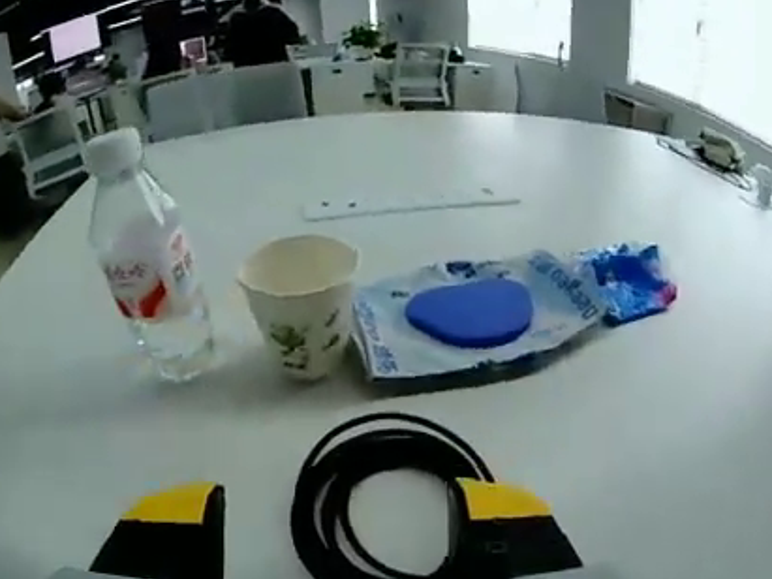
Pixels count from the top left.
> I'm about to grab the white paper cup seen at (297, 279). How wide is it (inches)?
Something like 2.4 in.
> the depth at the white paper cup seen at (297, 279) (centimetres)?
I'd estimate 26.4 cm.
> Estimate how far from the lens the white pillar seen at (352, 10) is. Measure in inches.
The white pillar seen at (352, 10) sits about 172.1 in away.
